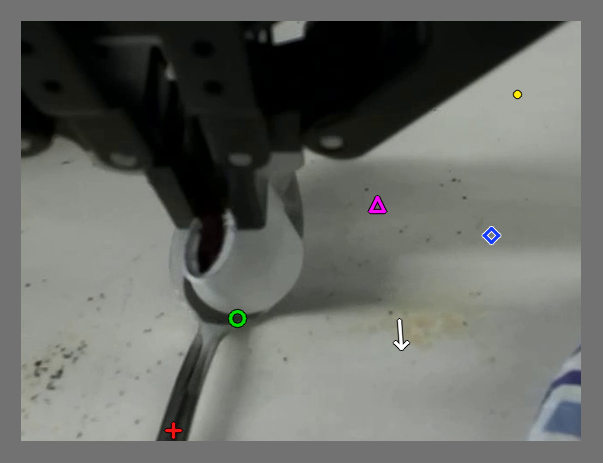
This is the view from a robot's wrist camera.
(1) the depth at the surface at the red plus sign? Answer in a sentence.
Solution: I'd say 17.7cm.
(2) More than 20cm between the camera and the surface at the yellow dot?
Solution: Yep.
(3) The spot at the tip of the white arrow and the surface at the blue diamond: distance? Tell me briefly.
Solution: roughly 5.6cm
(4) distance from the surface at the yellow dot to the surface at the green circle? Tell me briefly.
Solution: Best guess: 15.6cm.
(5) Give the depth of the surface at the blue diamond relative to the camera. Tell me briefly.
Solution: Somewhere near 21.9cm.
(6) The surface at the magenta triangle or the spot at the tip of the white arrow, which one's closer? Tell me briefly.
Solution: the spot at the tip of the white arrow
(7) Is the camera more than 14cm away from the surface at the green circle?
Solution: Yep.
